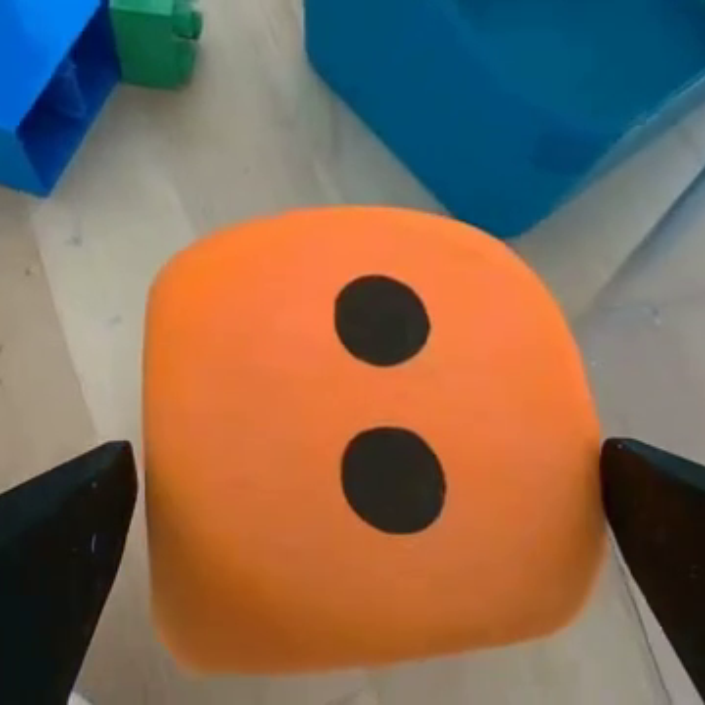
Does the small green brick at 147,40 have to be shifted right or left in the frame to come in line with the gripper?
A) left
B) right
B

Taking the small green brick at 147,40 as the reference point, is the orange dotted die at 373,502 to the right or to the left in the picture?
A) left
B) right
B

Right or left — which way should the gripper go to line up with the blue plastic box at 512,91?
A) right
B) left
A

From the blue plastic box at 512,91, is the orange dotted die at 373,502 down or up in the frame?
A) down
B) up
A

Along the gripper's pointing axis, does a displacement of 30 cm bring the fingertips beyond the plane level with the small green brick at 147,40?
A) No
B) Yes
B

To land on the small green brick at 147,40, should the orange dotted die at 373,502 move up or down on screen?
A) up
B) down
A

